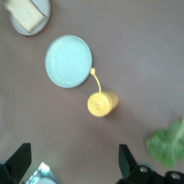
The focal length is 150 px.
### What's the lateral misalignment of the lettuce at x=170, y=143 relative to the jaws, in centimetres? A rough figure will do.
28 centimetres to the right

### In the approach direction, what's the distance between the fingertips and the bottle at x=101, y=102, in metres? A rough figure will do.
0.23 metres

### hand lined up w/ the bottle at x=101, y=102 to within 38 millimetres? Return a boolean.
false

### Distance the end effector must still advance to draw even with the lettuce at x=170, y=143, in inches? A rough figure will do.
11 inches

